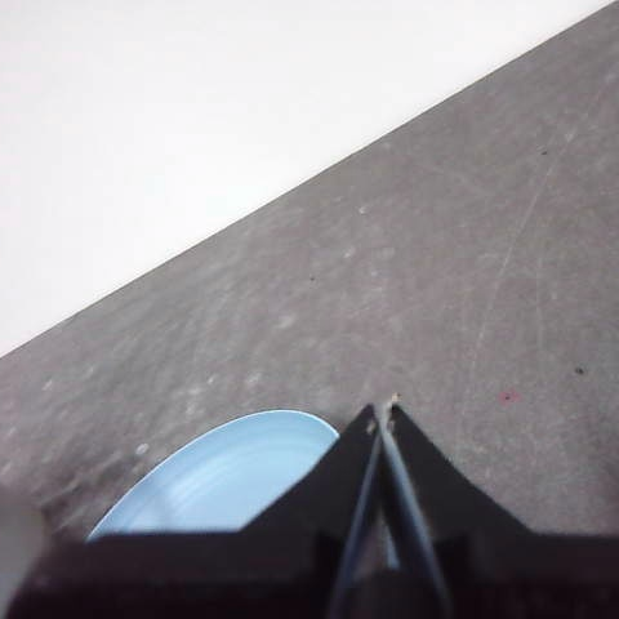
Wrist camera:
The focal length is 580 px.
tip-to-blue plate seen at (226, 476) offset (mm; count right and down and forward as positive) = (-94, 153, 180)
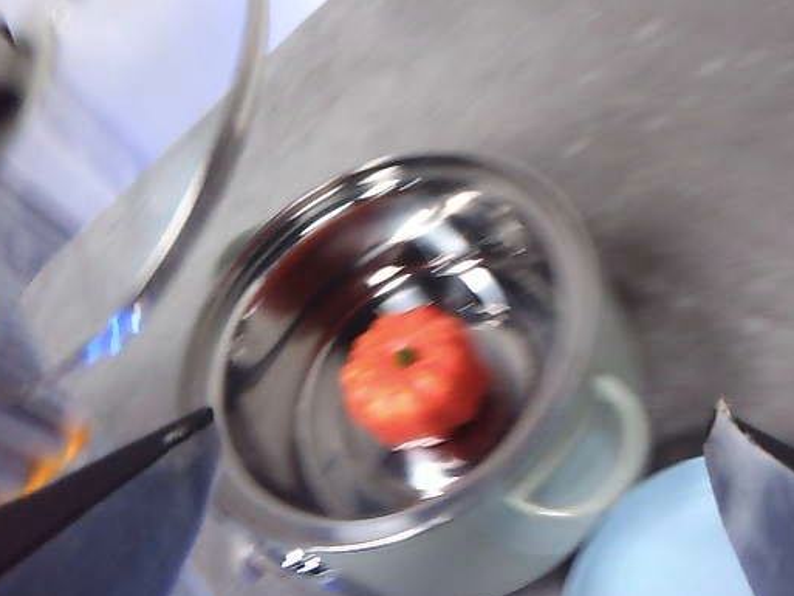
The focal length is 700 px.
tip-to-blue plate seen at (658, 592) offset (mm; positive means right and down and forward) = (101, 207, 170)
